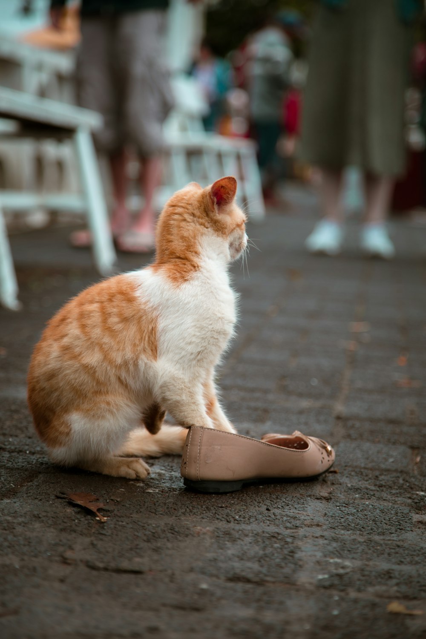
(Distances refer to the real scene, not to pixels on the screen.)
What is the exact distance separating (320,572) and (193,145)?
24.9 feet

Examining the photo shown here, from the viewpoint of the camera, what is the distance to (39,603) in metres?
1.35

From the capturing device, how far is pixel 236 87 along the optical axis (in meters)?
18.6

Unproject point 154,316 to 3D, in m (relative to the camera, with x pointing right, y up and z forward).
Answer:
(-0.16, 0.01, 1.93)

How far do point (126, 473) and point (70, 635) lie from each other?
79 centimetres

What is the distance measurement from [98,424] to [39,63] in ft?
20.8

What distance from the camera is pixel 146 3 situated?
5531 mm

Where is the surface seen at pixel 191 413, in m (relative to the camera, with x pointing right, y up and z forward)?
(-0.06, -0.25, 1.94)

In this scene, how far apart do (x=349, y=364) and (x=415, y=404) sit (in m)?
0.61

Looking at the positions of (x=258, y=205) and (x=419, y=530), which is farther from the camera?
(x=258, y=205)

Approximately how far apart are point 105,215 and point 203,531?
13.3ft

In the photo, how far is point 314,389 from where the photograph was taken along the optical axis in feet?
9.97

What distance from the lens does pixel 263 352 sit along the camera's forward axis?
3584mm

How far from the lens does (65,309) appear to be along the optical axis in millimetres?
2055

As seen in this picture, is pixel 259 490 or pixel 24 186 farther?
pixel 24 186

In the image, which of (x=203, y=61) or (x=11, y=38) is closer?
(x=11, y=38)

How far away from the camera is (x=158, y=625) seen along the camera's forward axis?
131 centimetres

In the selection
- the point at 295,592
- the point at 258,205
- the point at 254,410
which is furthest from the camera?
the point at 258,205

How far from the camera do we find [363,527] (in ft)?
5.90

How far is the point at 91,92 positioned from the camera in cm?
584

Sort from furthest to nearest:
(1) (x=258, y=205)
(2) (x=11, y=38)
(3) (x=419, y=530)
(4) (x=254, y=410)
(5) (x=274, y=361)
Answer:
(1) (x=258, y=205)
(2) (x=11, y=38)
(5) (x=274, y=361)
(4) (x=254, y=410)
(3) (x=419, y=530)

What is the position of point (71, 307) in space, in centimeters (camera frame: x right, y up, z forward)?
(-40, 3, 204)

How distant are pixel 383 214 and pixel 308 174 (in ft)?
53.5
